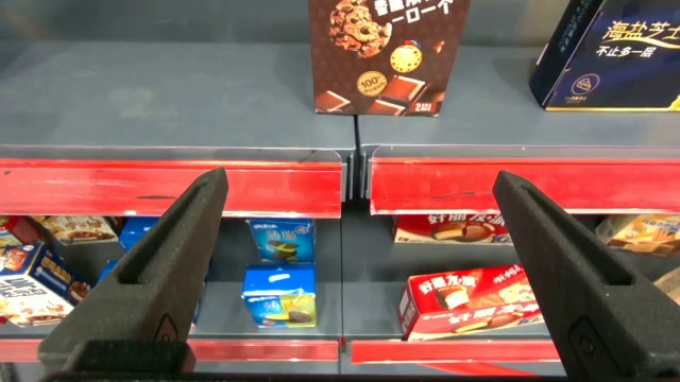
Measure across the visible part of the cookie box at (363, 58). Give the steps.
Real size ≈ 8.4 cm
Edge pixels: (312, 58), (455, 58)
Size in pixels = 455 − 312 = 143 px
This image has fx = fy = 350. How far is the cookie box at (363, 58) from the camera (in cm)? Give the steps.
Depth = focal length × real size ÷ size in pixels = 350 × 8.4 ÷ 143 = 20.6 cm
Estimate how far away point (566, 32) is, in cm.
21.7
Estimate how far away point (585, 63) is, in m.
0.215
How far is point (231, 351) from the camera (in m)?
0.532
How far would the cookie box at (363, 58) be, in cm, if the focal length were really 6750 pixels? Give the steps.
Depth = focal length × real size ÷ size in pixels = 6750 × 8.4 ÷ 143 = 396.5 cm
